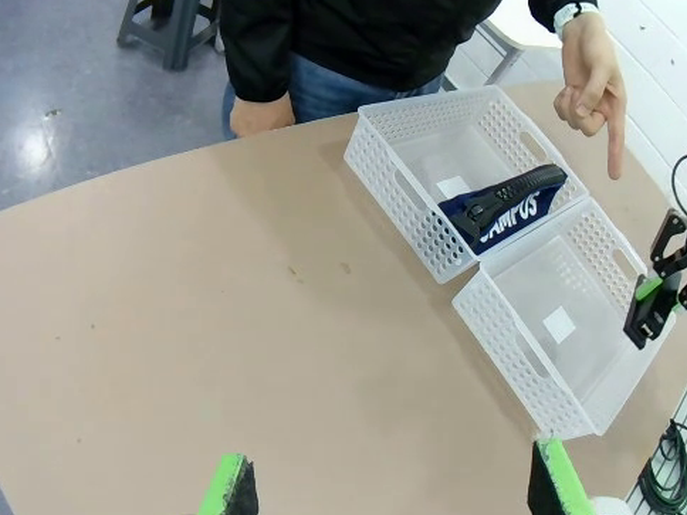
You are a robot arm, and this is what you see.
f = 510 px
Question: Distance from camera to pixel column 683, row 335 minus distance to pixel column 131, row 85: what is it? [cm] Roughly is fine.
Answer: approximately -101 cm

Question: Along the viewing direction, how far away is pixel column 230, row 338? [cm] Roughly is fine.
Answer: approximately 43 cm

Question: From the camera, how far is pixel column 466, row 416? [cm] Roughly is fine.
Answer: approximately 48 cm

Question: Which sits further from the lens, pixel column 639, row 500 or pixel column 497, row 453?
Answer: pixel column 639, row 500

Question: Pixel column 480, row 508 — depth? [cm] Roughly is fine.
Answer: approximately 43 cm

